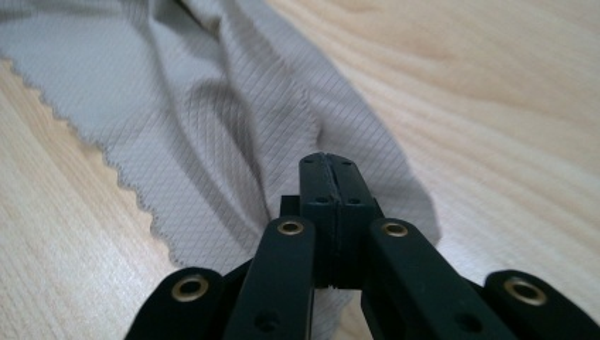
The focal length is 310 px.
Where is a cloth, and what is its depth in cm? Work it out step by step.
Pixel: (188, 84)
Edge pixels: (136, 190), (311, 44)
Apparent size = sqrt((311 - 136)^2 + (190 - 44)^2) = 228 px
Real size: about 11.0 cm
Depth = focal length * real size / apparent size = 310 * 11.0 / 228 = 15.0 cm
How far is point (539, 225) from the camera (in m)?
0.119
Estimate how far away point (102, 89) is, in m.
0.150
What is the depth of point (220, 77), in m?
0.142
